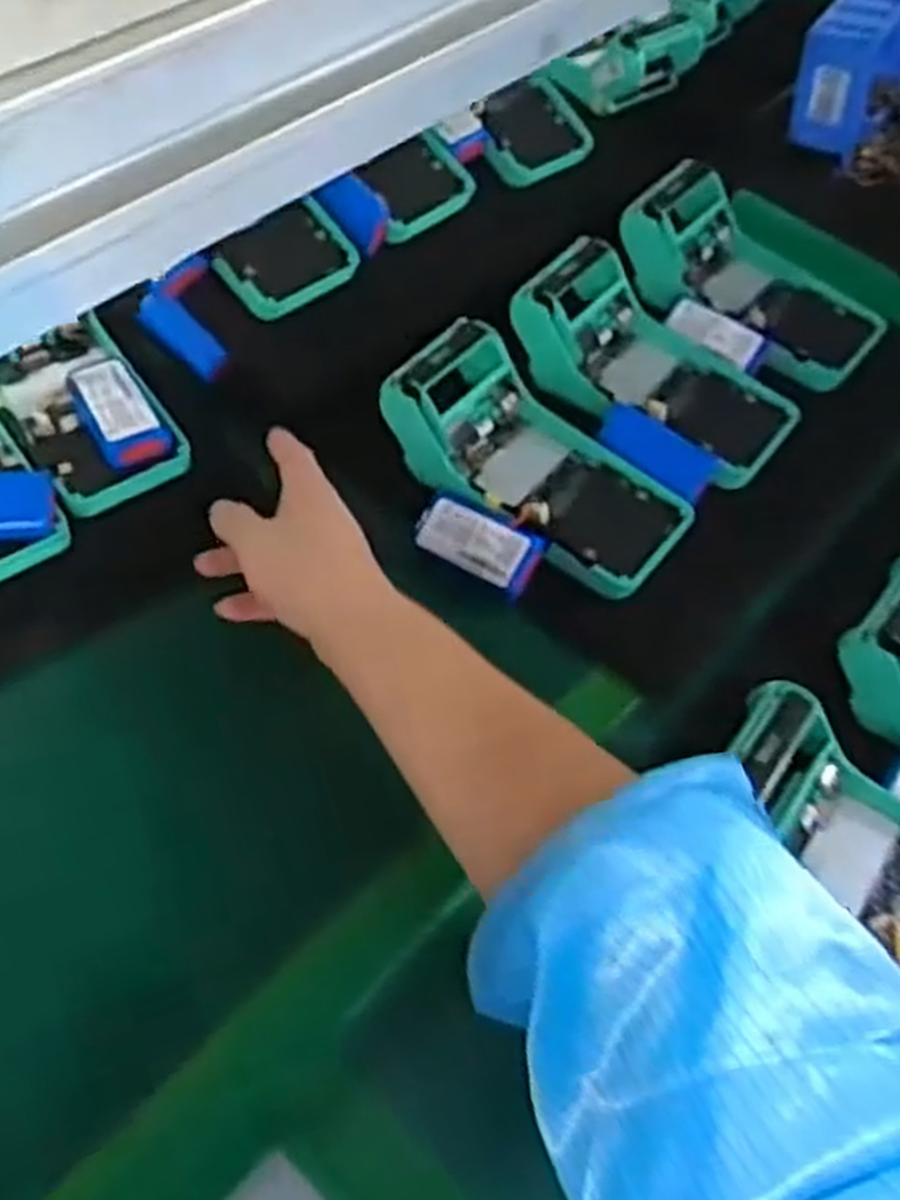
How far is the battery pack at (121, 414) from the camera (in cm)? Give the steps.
Endpoints: (86, 365), (152, 463)
Actual size ≈ 6.5 cm
Size in the image = √((152 − 86)² + (463 − 365)²) = 118 px
Focal length ≈ 1080 px
Depth = focal length × actual size ÷ size in the image = 1080 × 6.5 ÷ 118 = 59.5 cm
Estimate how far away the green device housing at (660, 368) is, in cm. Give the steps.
Endpoints: (530, 278), (758, 472)
Actual size ≈ 17.9 cm
Size in the image = √((758 − 530)² + (472 − 278)²) = 299 px
Depth = focal length × actual size ÷ size in the image = 1080 × 17.9 ÷ 299 = 64.7 cm
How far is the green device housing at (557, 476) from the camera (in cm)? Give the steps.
Endpoints: (405, 361), (647, 578)
Actual size ≈ 17.7 cm
Size in the image = √((647 − 405)² + (578 − 361)²) = 325 px
Depth = focal length × actual size ÷ size in the image = 1080 × 17.7 ÷ 325 = 58.8 cm
